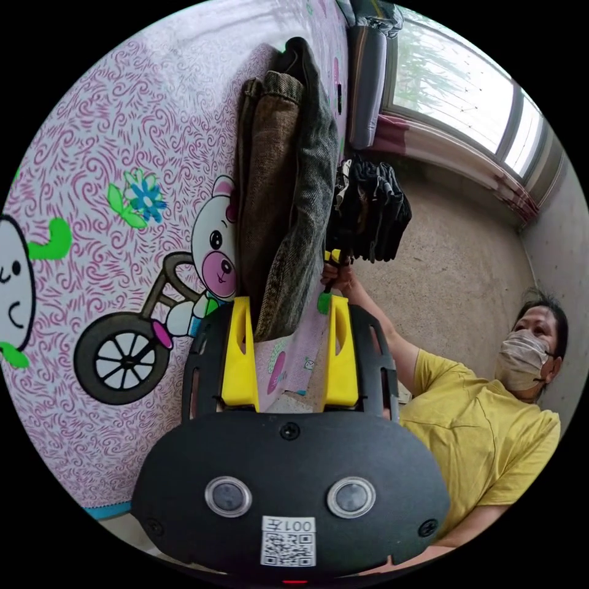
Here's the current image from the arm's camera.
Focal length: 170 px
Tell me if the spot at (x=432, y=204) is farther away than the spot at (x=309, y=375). yes
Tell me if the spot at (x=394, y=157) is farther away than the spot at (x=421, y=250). yes
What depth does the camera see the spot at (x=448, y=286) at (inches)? 36.8 in
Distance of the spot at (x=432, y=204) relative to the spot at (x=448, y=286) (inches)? 35.4 in
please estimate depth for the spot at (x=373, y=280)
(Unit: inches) 39.5 in
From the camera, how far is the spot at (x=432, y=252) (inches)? 40.8 in
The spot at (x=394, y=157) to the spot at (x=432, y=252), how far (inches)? 48.8 in
